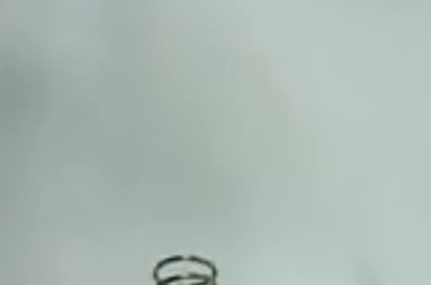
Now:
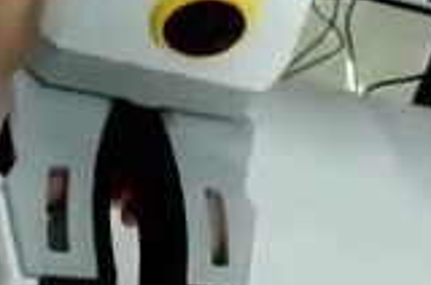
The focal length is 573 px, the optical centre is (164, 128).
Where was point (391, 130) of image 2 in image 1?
out of view
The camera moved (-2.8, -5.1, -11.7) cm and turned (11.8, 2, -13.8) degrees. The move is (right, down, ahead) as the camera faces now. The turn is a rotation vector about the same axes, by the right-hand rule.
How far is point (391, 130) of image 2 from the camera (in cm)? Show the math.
In image 1: out of view, so can't triangulate
Depth by eye ≈ 53.3 cm
